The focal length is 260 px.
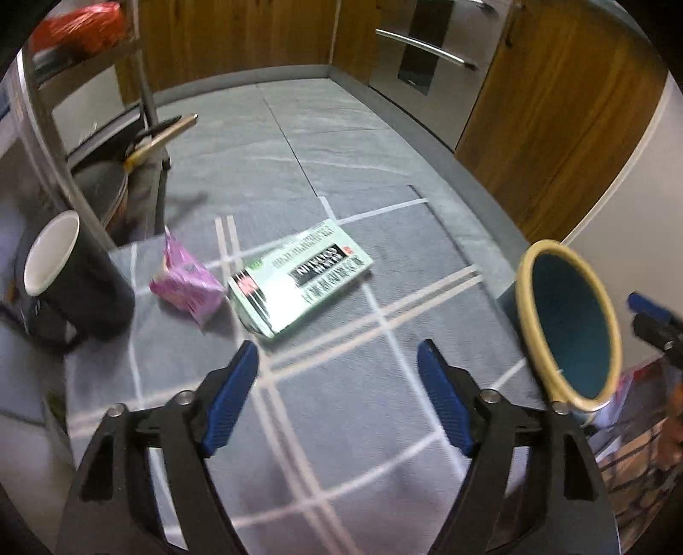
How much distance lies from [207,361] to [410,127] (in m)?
0.967

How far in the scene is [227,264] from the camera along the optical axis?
254mm

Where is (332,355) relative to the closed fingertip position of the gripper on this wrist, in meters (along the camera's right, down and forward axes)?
(-0.004, 0.031, 0.091)

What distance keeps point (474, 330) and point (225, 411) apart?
9.84 inches

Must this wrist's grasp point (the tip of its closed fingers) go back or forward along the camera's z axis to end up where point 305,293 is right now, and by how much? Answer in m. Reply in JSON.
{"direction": "forward", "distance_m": 0.099}

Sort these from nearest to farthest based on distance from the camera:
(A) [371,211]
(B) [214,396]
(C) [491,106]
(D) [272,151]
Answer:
(B) [214,396]
(A) [371,211]
(C) [491,106]
(D) [272,151]

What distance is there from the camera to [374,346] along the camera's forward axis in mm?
230

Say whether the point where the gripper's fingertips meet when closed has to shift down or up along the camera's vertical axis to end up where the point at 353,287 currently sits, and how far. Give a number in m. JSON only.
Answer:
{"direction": "up", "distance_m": 0.028}

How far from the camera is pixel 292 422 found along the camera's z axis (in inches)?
7.38

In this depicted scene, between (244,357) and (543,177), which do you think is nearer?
(244,357)

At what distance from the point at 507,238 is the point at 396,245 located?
50.5 centimetres

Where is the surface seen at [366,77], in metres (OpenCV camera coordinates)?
(0.130, -0.926, 0.934)

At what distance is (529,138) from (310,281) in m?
0.609

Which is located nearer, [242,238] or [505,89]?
[242,238]

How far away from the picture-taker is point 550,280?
337 mm

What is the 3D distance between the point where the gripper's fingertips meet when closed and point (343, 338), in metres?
0.102

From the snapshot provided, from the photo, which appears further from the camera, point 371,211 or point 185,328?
point 371,211

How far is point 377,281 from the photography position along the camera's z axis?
26.5 cm

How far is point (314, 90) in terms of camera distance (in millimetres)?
1094

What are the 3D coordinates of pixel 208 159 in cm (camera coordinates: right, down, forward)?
(-41.3, -38.7, 70.1)

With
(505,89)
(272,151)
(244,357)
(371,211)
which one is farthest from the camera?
(272,151)

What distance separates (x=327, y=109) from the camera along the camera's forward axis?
964 millimetres

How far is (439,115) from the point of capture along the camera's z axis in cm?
66.9

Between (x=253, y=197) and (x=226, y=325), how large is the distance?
493 millimetres

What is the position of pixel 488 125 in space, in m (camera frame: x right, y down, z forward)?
(0.398, -0.408, 0.519)

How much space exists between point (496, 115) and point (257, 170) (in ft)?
2.225

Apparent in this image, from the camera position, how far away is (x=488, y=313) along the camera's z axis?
0.845ft
